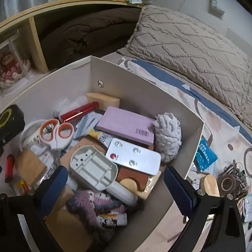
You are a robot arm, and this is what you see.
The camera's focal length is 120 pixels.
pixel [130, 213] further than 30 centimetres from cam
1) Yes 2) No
2
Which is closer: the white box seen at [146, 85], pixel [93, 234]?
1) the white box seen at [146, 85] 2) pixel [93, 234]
2
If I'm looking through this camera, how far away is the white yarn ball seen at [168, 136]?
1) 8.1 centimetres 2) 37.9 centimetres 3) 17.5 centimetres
3
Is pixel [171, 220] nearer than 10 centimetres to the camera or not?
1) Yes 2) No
2
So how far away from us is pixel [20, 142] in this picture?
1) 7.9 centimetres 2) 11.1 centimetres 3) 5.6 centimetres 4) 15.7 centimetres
4
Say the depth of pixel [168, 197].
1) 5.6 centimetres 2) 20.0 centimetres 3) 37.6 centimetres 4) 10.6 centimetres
4
